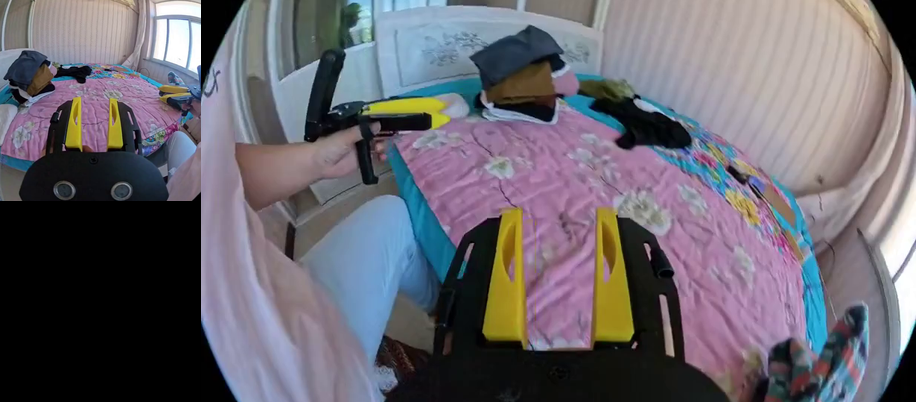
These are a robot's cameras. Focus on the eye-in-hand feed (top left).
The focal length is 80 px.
Checking: how far is the spot at pixel <132, 39> from my camera right now? Round it. 2.1 meters
is the spot at pixel <87, 111> closer than 0.2 meters to the camera
Return a boolean. false
Has the bare pink floral bedspread at <119, 99> got more than 1 meter of space between it and the camera? Return a boolean. false
Need depth of the spot at pixel <79, 86> from the camera. Round it. 0.9 meters
how far between the beige garment at <40, 80> and the spot at pixel <117, 59>
Round it. 2.5 meters
Distance, the spot at pixel <79, 86> to the bare pink floral bedspread at <119, 99>? Round it. 0.5 meters
Report the point-to-point distance between the spot at pixel <132, 39> and the spot at pixel <85, 26>. Round it. 1.6 meters
